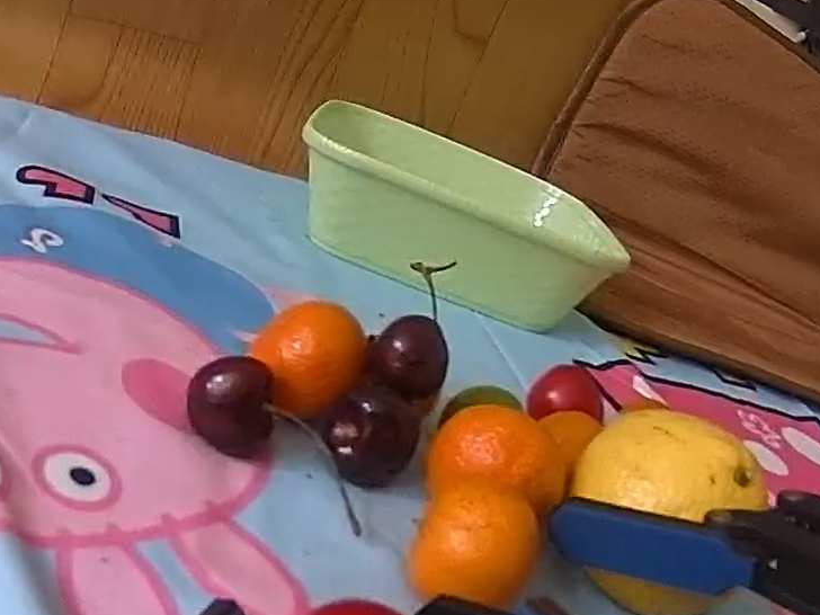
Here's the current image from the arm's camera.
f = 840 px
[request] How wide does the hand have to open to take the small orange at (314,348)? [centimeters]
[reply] 3.2 centimeters
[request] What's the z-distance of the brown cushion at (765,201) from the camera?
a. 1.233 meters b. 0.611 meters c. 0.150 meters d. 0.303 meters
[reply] b
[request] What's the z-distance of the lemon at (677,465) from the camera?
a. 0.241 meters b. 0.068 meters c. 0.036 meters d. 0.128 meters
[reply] a
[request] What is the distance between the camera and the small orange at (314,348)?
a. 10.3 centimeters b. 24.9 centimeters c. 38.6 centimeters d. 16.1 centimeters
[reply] b
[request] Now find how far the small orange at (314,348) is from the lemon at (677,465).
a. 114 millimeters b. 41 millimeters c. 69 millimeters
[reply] a
